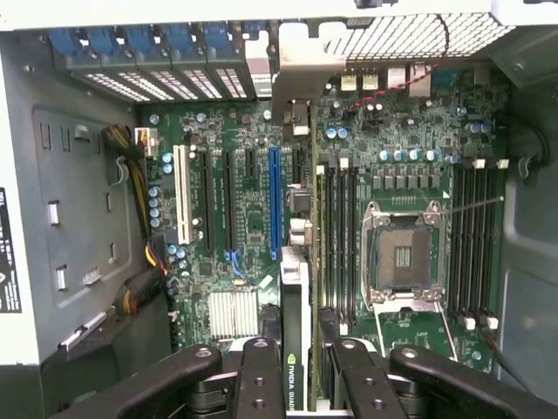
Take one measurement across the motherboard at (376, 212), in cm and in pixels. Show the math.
True size ≈ 31.9 cm
Edges: (149, 196), (501, 221)
Apparent size = √((501 - 149)² + (221 - 196)²) = 353 px
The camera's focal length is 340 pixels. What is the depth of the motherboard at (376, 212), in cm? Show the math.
Depth = focal length · true size / apparent size = 340 · 31.9 / 353 = 30.7 cm
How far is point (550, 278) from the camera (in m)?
0.26
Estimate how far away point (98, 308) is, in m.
0.24
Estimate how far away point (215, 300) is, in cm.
31.8
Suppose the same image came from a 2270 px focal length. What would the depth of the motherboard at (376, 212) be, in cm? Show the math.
Depth = focal length · true size / apparent size = 2270 · 31.9 / 353 = 205.1 cm
